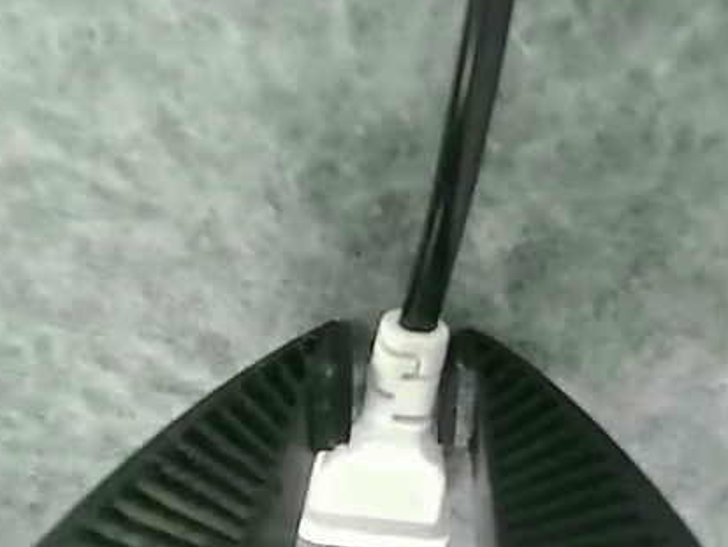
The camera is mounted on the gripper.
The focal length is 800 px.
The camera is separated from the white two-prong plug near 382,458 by 12.4 cm.
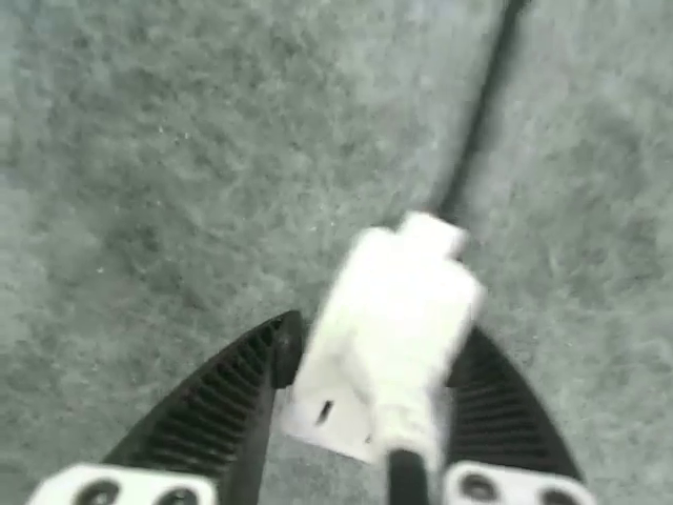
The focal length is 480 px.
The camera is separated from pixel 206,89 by 11.1 cm.
